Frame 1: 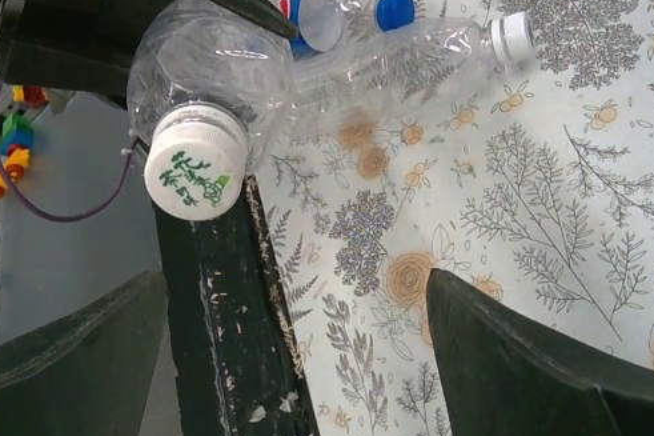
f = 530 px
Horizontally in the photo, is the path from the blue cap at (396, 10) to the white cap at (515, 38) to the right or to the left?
Right.
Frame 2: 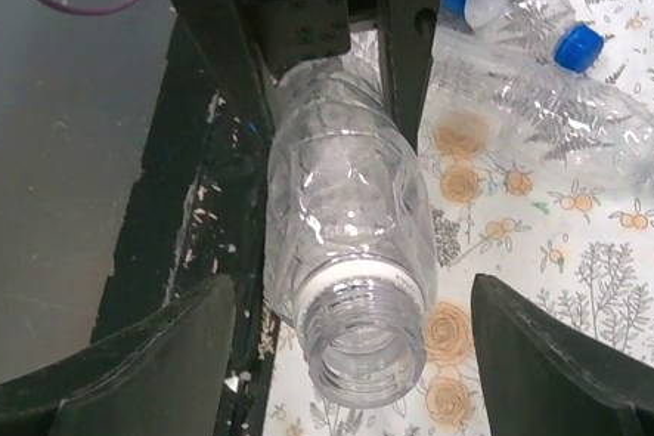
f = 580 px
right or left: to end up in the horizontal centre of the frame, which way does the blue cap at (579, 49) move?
Left.
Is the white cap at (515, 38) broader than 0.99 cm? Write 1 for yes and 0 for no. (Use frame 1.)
1
